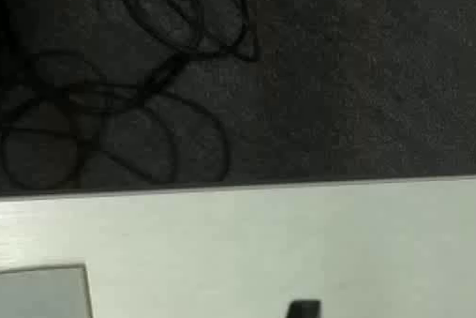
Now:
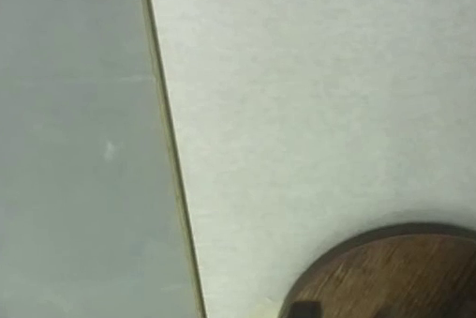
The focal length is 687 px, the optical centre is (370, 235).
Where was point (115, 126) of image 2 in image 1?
out of view
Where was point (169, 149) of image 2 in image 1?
out of view
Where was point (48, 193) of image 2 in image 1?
out of view
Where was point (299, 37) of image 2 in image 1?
out of view
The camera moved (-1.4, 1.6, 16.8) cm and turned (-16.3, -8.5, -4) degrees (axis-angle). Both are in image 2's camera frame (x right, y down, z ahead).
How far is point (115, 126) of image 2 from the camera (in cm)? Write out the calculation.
Same point in image 1: out of view, so can't triangulate
Estimated depth ≈ 34.9 cm
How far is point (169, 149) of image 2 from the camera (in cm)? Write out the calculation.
Same point in image 1: out of view, so can't triangulate
Estimated depth ≈ 35.6 cm
